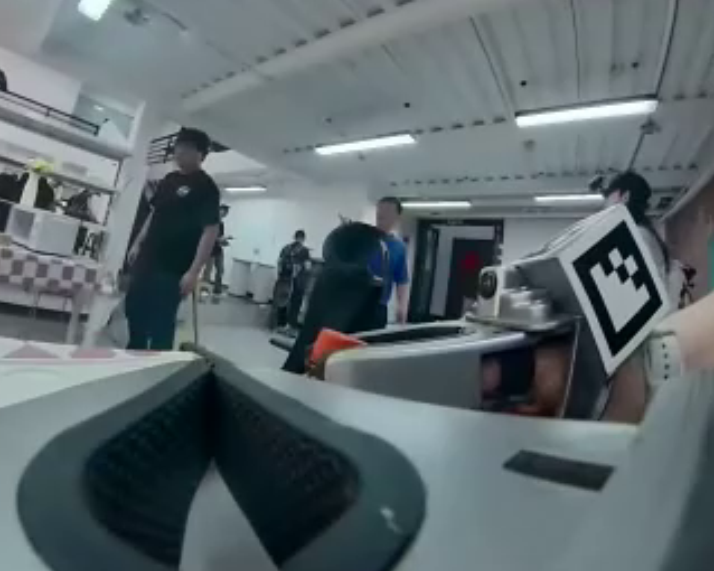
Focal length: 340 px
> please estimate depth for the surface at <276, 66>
~104.1 in
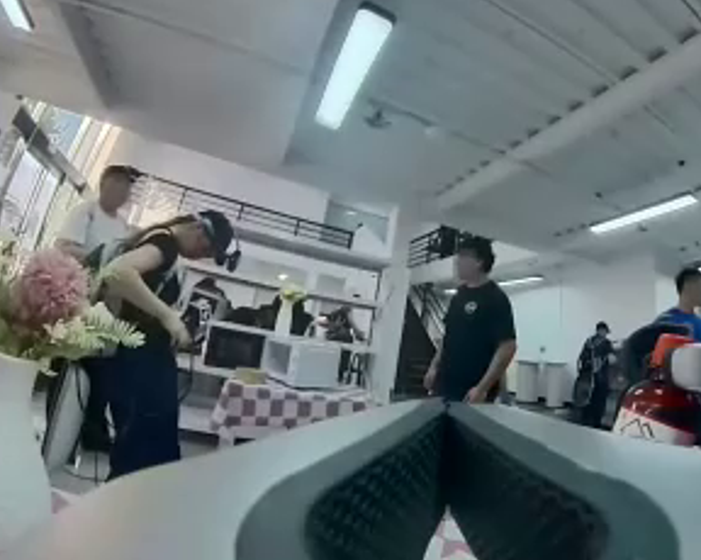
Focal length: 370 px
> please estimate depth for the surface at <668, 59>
~55.3 in
